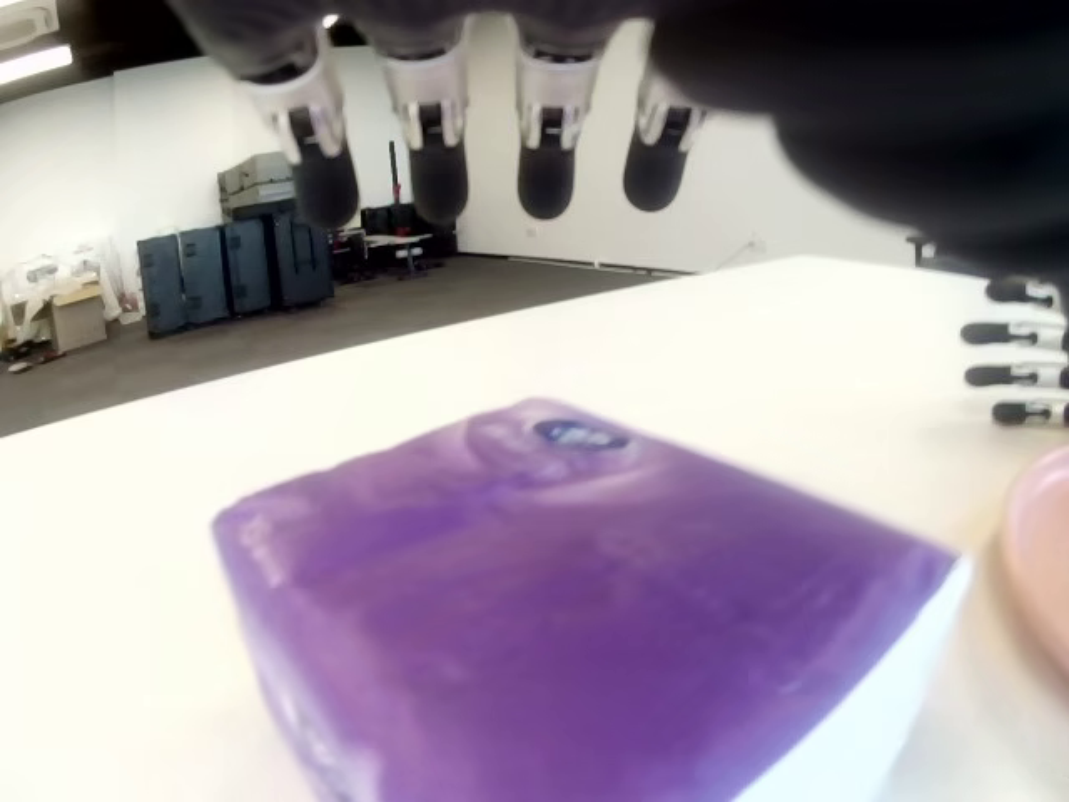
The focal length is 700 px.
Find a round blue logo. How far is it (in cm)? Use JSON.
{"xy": [577, 435], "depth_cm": 15.6}
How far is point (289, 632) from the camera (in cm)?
9.6
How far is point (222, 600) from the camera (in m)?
0.23
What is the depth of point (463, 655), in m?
0.09
